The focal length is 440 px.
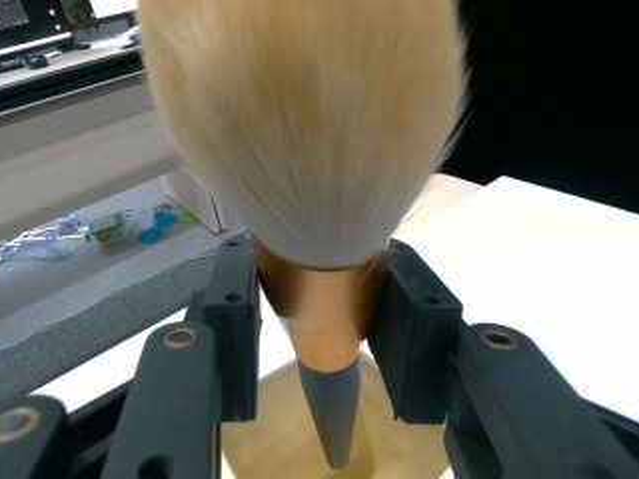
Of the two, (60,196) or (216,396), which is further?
(60,196)

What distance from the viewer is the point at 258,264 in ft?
0.295

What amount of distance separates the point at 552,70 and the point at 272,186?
37.28 inches

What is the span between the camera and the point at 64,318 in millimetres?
1403

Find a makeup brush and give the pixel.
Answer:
[308, 128]

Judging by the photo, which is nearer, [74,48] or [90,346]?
[90,346]

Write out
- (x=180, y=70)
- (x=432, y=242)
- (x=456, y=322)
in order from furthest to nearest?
1. (x=432, y=242)
2. (x=456, y=322)
3. (x=180, y=70)

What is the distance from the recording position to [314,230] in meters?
0.072

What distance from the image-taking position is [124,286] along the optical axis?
152.8 cm

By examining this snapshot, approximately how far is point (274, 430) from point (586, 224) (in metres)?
0.375

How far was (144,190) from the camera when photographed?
208.0 cm

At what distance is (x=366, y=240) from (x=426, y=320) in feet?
0.057

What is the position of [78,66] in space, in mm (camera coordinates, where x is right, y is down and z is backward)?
(-466, -335, -794)

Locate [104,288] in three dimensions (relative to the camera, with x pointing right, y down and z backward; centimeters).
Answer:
(-79.0, 18.0, -152.4)

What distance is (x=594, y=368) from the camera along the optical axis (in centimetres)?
30.4

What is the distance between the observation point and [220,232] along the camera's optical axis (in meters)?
1.764

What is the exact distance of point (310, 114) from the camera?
0.190 ft

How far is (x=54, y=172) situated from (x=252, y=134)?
4.785 ft
